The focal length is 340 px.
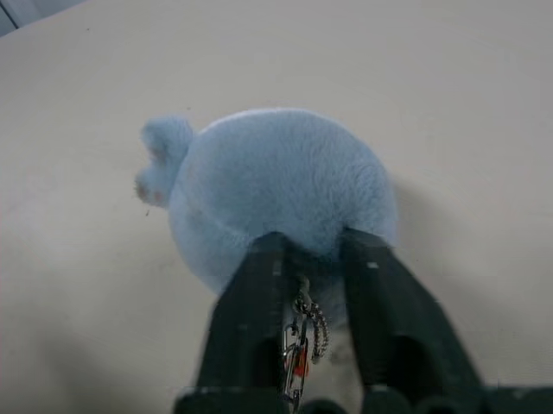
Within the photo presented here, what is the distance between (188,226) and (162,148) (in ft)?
0.114

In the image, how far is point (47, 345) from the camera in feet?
0.517

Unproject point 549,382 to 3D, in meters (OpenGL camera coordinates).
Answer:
(0.097, -0.062, -0.118)

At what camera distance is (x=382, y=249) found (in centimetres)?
8.2

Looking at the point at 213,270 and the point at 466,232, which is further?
the point at 466,232

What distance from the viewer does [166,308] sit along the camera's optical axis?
159 millimetres

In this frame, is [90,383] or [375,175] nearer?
[375,175]

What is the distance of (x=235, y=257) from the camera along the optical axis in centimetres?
9.9

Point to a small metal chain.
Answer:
[303,332]

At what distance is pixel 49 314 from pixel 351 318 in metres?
0.156

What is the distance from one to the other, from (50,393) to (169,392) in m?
0.054

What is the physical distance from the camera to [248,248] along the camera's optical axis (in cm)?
9.7

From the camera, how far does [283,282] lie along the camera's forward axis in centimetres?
7.3

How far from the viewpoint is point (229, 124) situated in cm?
10.2

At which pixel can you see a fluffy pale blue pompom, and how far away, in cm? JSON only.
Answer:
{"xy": [276, 185], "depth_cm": 9.7}

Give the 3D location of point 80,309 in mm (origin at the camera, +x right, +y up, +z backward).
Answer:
(-95, -51, -167)

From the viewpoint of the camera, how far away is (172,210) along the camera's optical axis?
0.354 ft

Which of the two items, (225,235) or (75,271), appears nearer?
(225,235)

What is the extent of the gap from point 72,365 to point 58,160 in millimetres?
163
